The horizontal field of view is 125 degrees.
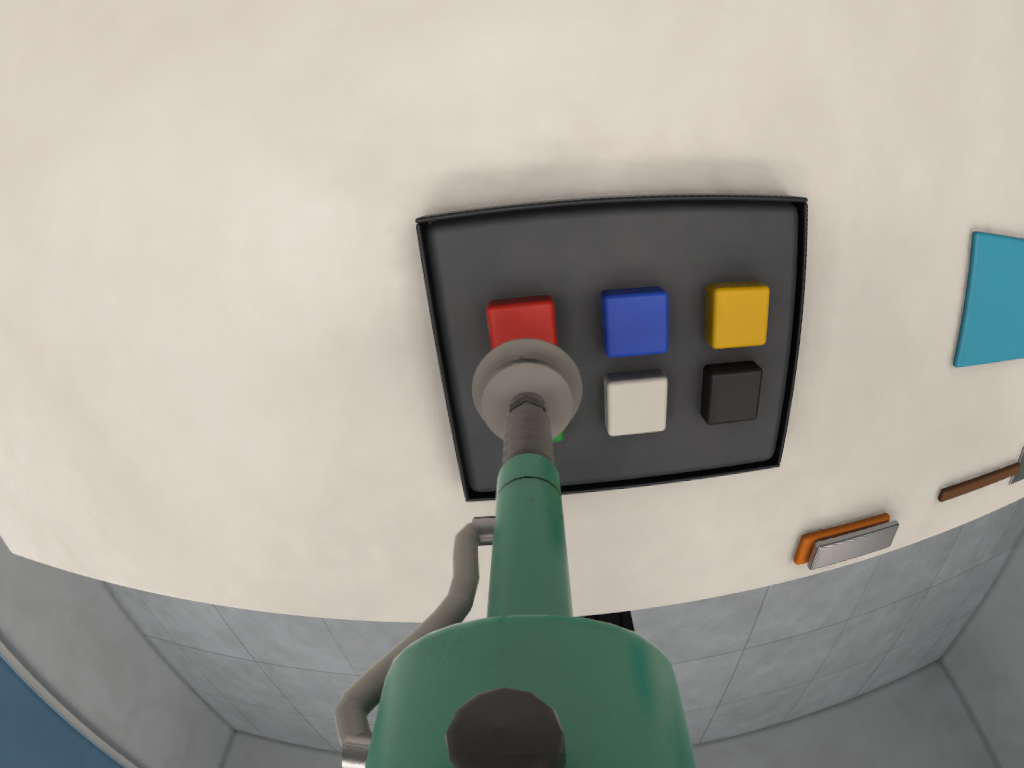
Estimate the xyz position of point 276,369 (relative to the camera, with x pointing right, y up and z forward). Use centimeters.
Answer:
(-16.4, 1.0, 30.0)

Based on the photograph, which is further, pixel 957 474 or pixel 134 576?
pixel 134 576

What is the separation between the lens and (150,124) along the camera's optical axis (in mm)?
224

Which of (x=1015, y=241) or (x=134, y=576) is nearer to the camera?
(x=1015, y=241)

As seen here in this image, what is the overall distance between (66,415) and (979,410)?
0.92 metres

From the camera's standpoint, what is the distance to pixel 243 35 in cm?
20.5

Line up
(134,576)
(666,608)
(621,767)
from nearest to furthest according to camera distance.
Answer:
(621,767), (134,576), (666,608)

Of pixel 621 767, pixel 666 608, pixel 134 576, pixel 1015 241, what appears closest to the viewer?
pixel 621 767

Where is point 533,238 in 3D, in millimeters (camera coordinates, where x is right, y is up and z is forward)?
(11, 77, 241)

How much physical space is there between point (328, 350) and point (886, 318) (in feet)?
1.32

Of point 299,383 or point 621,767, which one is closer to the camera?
point 621,767

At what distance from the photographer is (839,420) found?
308mm

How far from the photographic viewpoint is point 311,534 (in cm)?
36.3

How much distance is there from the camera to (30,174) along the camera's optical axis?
0.23 m

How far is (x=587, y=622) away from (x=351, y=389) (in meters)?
0.27

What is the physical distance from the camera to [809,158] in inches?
9.14

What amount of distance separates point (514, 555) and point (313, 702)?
2.82 metres

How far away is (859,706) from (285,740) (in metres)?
4.02

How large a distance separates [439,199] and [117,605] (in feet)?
9.93

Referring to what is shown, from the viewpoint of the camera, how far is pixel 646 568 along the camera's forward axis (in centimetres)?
37.0

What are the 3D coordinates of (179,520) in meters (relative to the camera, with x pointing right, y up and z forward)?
(-0.326, -0.134, 0.369)

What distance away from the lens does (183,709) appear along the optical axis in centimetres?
202.9

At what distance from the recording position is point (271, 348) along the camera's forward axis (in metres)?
0.29
